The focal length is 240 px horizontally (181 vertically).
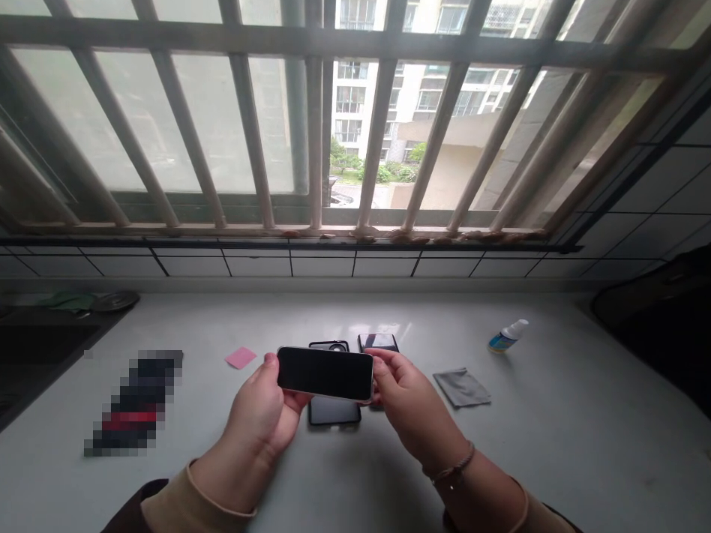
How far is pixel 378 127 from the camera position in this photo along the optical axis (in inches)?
15.36

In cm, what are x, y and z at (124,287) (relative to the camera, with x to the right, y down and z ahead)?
(-56.7, 7.0, 53.5)

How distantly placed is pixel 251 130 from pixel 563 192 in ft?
2.02

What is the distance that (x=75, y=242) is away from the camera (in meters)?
0.47

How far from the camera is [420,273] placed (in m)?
0.63

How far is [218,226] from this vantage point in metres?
0.48

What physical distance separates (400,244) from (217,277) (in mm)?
453

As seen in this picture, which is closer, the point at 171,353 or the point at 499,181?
the point at 171,353

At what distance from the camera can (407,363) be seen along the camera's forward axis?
1.090 ft

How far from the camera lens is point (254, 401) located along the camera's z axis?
0.27 metres

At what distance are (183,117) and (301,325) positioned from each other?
541mm

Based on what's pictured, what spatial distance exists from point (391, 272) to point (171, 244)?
513 mm

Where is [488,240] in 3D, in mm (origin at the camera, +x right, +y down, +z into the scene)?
(295, -77, 575)

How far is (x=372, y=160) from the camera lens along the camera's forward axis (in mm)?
424

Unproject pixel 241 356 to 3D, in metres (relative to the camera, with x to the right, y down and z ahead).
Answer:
(-0.213, 0.223, 0.424)

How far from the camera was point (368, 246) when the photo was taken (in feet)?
1.80

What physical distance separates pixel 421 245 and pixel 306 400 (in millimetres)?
445

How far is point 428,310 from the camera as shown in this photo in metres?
0.61

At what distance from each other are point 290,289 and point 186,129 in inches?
17.65
